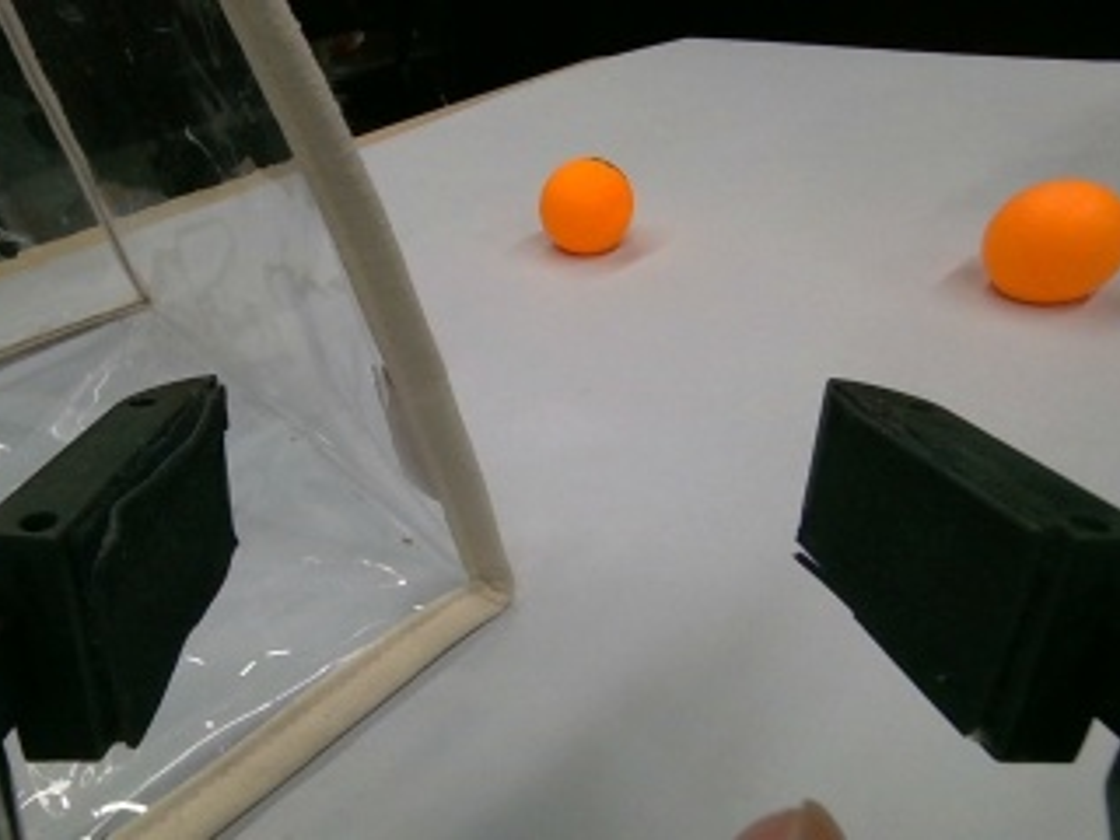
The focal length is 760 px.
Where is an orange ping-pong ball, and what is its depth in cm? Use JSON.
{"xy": [1062, 232], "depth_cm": 24.2}
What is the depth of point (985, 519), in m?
0.070
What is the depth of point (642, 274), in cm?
31.2
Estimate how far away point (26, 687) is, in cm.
7.2
